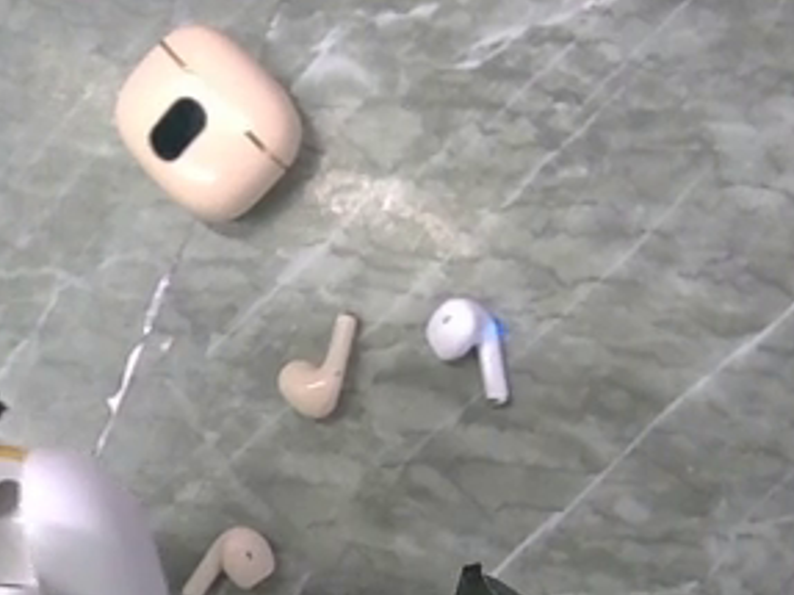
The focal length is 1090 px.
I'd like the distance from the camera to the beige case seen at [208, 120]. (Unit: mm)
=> 305 mm
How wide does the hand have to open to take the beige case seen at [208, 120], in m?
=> 0.054 m
